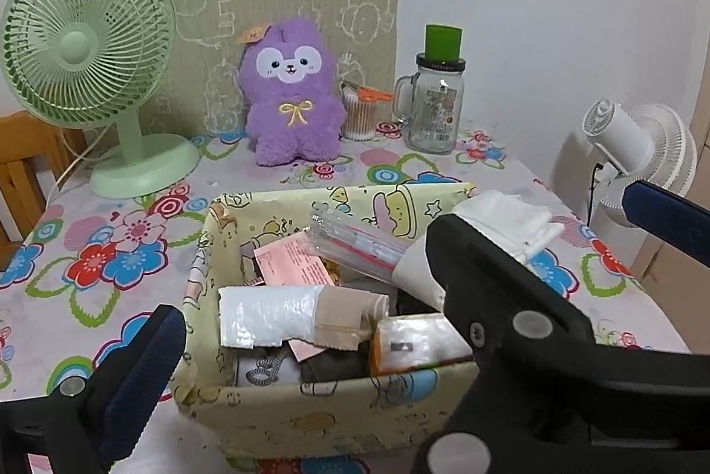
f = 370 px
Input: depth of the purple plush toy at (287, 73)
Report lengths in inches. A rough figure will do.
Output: 19 inches
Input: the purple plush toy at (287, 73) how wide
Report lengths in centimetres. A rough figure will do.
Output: 12 centimetres
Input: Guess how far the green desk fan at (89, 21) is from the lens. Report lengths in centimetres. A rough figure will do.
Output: 28 centimetres
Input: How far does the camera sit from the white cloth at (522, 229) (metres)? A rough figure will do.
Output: 0.17 metres
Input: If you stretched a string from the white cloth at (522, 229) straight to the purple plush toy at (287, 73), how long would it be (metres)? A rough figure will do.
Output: 0.39 metres
